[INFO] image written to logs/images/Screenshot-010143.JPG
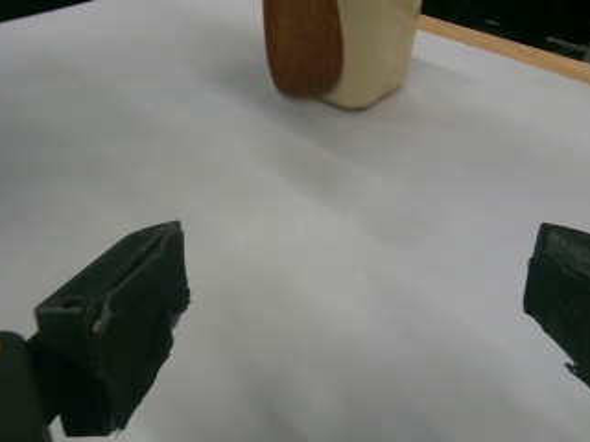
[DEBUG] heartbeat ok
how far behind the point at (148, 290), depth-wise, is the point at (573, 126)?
0.22 m
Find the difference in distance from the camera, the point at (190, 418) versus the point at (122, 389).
0.09 m
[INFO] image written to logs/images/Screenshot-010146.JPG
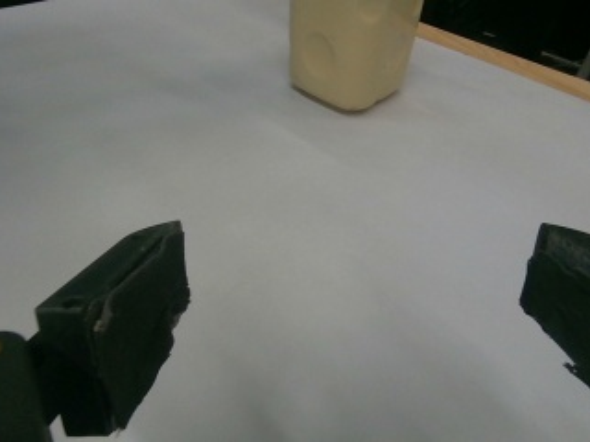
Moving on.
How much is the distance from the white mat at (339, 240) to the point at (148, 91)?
0.22 m
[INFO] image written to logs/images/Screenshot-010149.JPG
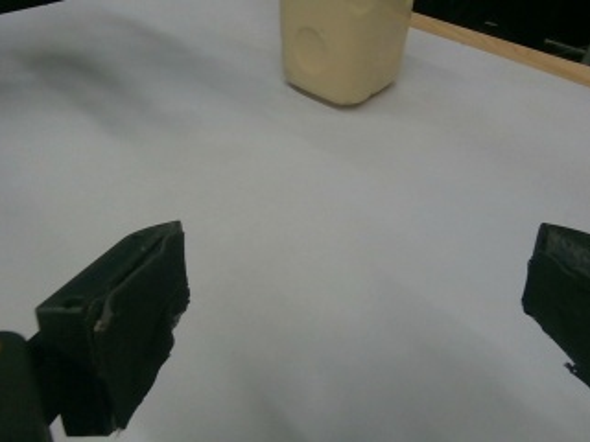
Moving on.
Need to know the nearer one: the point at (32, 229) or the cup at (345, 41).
the point at (32, 229)
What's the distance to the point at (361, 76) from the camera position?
0.29 m
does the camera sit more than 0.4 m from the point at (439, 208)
no
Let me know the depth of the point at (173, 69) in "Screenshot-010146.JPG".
0.37 m
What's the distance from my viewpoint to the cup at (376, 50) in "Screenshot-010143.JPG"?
0.28 m
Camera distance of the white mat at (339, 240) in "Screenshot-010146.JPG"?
0.23 m
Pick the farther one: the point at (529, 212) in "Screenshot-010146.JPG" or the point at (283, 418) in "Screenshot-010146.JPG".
the point at (529, 212) in "Screenshot-010146.JPG"
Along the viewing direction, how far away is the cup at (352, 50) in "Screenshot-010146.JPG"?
0.28 m
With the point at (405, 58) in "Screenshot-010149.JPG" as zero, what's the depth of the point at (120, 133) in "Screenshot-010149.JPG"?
-0.09 m
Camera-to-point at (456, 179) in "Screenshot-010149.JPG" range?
0.26 m
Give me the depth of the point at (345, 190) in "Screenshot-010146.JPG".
0.26 m
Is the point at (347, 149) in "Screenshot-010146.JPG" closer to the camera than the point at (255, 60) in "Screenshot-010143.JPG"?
yes
